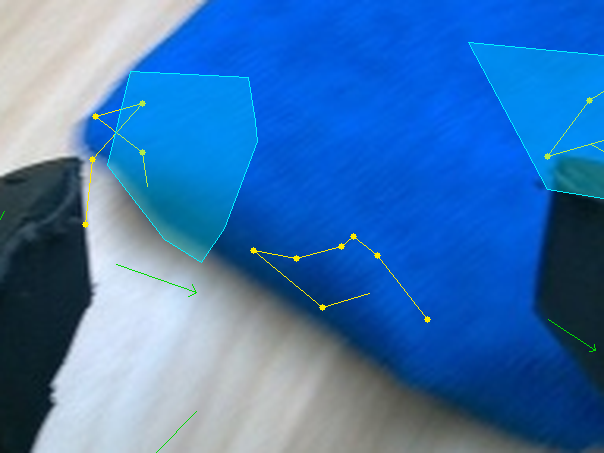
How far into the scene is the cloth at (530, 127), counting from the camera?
about 18.4 cm

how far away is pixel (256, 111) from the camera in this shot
about 17.3 cm

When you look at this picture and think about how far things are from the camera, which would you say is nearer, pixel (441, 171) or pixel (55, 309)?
pixel (55, 309)

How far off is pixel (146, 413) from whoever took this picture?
about 15.2 cm

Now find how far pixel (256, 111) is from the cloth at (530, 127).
about 7.3 cm

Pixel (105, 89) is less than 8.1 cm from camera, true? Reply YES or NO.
NO

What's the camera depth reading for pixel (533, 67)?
about 19.4 cm

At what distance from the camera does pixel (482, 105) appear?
about 18.7 cm

